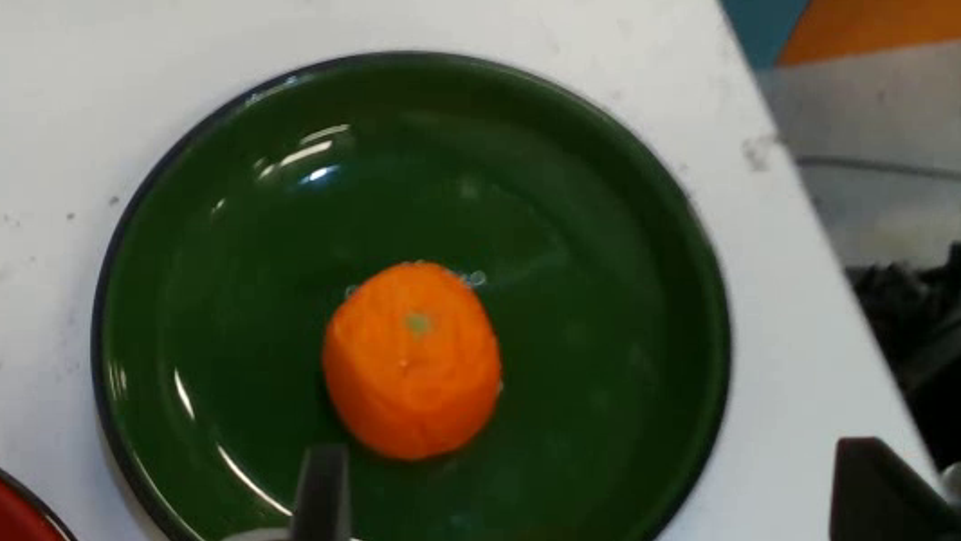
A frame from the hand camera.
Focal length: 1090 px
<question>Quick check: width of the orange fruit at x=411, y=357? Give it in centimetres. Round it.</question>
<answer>6</answer>
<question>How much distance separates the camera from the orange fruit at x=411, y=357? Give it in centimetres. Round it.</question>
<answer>36</answer>
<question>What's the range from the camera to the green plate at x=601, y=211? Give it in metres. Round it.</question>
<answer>0.43</answer>
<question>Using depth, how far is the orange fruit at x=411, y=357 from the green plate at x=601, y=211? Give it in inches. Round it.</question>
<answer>4</answer>
